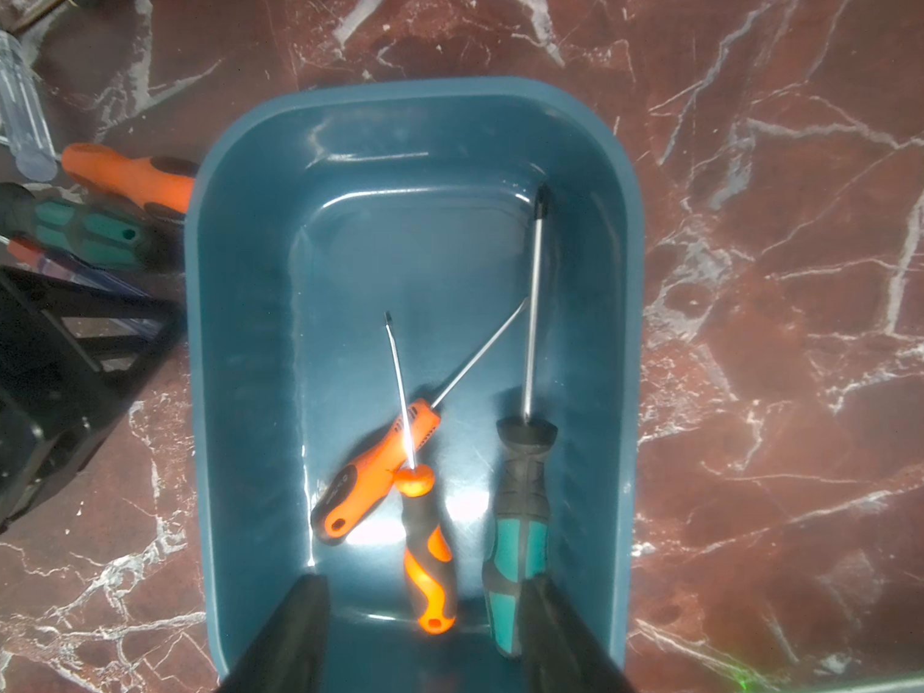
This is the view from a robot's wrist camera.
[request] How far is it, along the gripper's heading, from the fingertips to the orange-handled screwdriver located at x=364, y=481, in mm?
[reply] Approx. 92 mm.
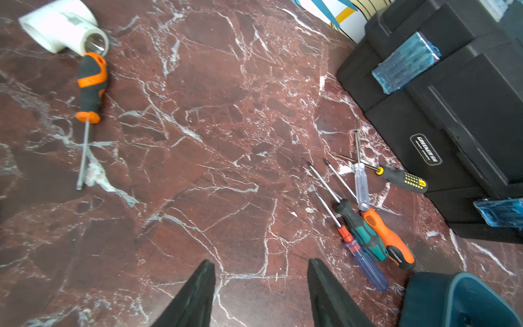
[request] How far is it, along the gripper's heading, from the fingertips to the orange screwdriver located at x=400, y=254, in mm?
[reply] Approx. 122 mm.
